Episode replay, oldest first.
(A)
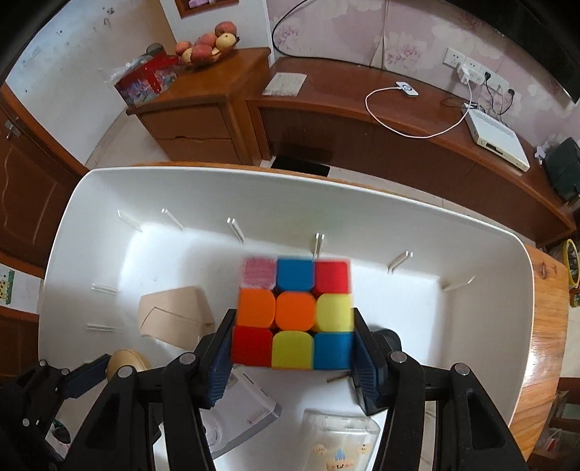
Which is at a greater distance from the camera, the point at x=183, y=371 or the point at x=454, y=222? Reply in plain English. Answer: The point at x=454, y=222 is more distant.
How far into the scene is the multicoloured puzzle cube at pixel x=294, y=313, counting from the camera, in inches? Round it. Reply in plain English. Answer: Close to 4 inches.
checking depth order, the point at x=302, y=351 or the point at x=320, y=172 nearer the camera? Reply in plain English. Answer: the point at x=302, y=351
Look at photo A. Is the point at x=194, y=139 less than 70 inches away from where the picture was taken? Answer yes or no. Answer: Yes.
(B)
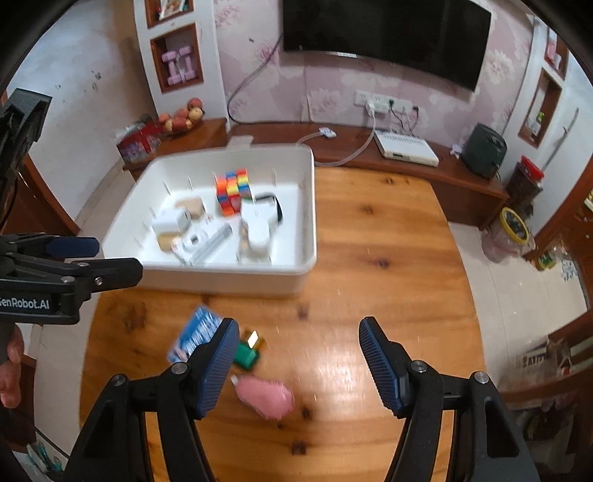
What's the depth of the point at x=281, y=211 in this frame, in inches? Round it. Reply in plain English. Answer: It's roughly 15 inches from the lens.
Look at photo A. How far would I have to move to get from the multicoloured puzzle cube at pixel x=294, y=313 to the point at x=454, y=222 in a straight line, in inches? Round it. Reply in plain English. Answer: That's roughly 3 inches.
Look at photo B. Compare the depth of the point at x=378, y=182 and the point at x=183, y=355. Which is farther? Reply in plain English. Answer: That's the point at x=378, y=182.
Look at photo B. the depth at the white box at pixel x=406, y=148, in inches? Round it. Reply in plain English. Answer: Around 38 inches.
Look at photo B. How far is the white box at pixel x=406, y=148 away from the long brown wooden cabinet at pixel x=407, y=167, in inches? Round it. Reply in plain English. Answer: Straight line: 5 inches.
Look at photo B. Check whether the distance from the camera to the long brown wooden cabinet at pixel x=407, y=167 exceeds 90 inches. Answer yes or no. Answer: No.
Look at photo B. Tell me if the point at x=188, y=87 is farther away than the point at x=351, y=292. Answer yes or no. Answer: Yes.
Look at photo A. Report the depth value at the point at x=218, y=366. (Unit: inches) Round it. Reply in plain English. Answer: About 3 inches from the camera.
